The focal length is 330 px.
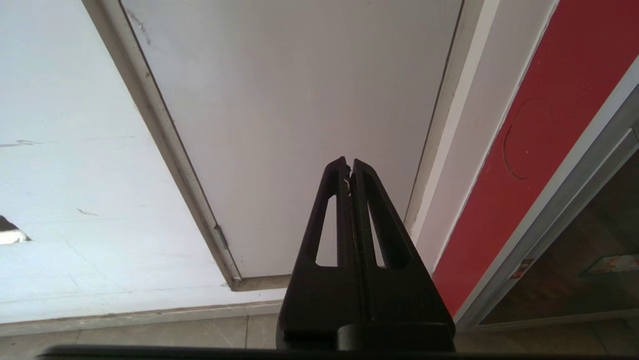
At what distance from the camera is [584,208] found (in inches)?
21.64

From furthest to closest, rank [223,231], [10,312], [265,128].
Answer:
[10,312], [223,231], [265,128]

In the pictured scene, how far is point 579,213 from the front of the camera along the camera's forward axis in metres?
0.56

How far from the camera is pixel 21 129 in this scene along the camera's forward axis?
606 mm

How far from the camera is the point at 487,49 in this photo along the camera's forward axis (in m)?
0.51

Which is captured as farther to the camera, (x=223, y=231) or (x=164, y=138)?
(x=223, y=231)

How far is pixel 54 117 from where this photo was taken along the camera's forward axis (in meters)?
0.59

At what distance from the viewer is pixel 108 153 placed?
65.9cm

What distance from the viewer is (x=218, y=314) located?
1.19 meters

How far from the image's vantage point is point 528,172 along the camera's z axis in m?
0.54

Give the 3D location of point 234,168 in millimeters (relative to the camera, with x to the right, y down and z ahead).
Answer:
(-197, -37, 730)

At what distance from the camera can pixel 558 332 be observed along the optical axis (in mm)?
1003

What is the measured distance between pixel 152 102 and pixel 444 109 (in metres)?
0.55

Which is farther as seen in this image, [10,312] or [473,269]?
[10,312]

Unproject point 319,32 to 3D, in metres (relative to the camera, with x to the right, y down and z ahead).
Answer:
(-0.005, -0.243, 0.517)

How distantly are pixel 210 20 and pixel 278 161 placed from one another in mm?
307

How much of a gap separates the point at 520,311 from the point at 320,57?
849 millimetres

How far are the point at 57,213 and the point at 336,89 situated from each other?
740mm

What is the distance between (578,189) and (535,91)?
164 mm

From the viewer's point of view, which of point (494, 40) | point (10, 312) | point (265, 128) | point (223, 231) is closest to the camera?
point (494, 40)

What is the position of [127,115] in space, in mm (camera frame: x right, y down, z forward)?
(-362, -129, 595)

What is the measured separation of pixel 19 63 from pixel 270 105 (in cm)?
40.5

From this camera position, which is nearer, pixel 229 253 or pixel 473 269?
pixel 473 269
